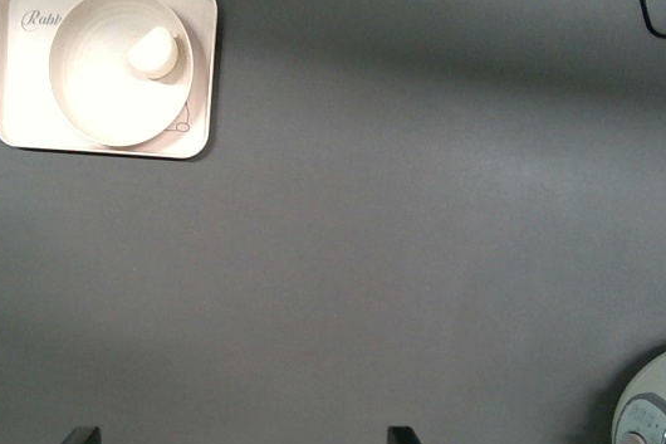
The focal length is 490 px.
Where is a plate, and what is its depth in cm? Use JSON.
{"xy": [120, 107], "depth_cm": 65.3}
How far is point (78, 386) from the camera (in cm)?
70.5
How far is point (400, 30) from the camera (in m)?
0.60
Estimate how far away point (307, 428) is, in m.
0.67
